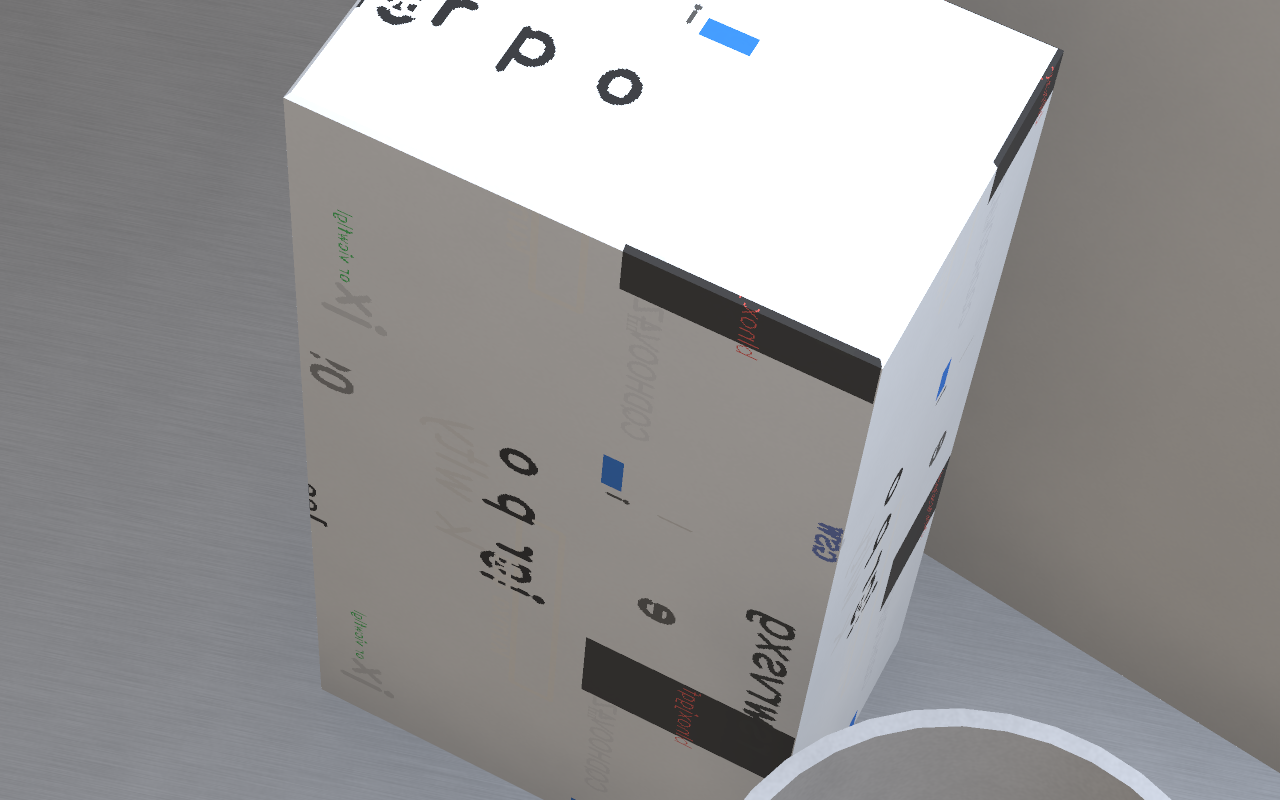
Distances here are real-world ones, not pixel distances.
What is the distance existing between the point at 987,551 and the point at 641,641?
0.111 meters

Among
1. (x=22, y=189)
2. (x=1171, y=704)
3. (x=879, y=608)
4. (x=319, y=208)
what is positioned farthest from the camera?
(x=22, y=189)

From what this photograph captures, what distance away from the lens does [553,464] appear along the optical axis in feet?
1.495

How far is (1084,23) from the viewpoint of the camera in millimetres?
451

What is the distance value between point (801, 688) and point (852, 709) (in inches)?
3.17

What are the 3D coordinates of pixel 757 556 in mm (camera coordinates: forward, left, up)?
(448, -18, -24)

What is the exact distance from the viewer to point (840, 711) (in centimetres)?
53.3

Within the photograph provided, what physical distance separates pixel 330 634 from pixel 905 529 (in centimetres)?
11.1

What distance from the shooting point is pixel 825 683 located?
19.35 inches

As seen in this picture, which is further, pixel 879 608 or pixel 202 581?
pixel 202 581

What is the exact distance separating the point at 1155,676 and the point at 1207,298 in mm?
113

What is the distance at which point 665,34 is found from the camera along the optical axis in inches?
16.64

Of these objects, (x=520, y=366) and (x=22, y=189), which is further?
(x=22, y=189)

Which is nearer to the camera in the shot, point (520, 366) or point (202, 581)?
point (520, 366)

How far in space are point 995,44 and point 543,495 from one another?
0.102 meters

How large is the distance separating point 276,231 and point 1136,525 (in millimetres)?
196

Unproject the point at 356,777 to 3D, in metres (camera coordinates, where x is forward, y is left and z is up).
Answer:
(0.554, 0.053, -0.071)

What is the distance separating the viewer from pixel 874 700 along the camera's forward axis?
57.0cm

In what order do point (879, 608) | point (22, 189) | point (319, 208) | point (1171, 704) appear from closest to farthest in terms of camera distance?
point (319, 208) < point (879, 608) < point (1171, 704) < point (22, 189)

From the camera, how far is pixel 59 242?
2.023 ft

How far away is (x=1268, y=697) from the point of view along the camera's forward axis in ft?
1.806

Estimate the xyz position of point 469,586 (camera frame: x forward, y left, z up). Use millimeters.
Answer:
(501, 29, -32)

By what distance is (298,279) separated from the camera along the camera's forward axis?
17.70 inches
